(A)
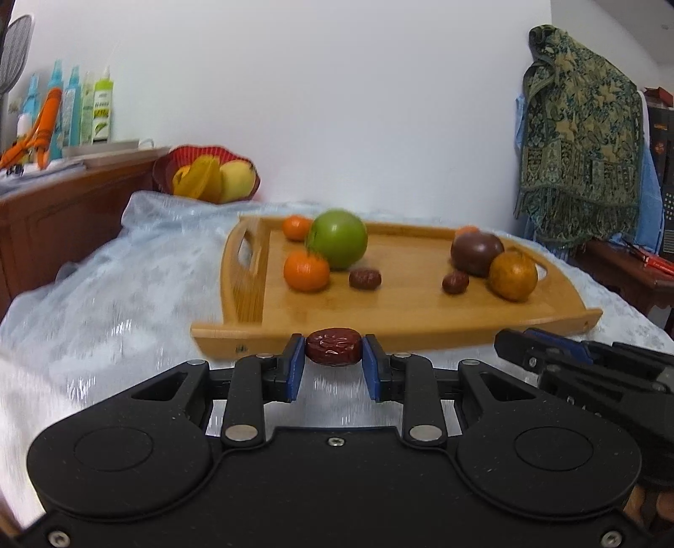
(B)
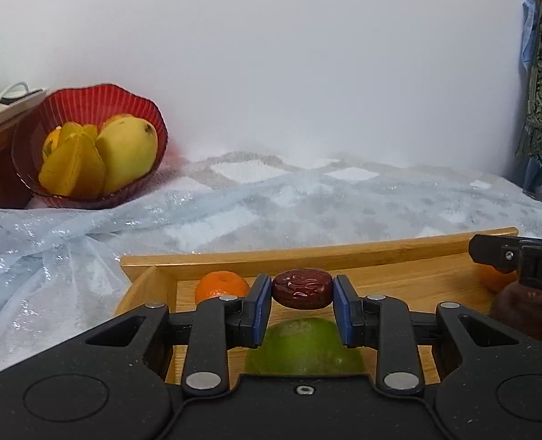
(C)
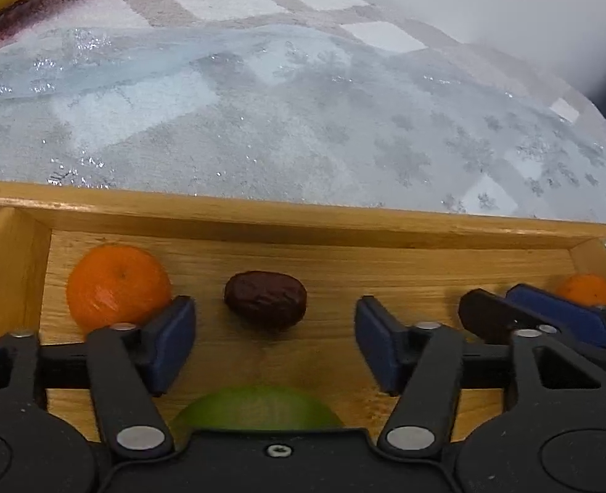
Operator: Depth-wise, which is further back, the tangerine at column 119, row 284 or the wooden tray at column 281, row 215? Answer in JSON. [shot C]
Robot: {"answer": "wooden tray"}
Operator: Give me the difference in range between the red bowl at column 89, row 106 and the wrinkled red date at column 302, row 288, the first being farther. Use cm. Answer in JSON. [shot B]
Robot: {"answer_cm": 29.1}
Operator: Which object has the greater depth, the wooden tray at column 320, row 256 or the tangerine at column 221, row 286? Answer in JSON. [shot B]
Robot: {"answer": "wooden tray"}
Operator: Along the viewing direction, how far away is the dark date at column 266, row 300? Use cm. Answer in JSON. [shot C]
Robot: {"answer_cm": 17.2}
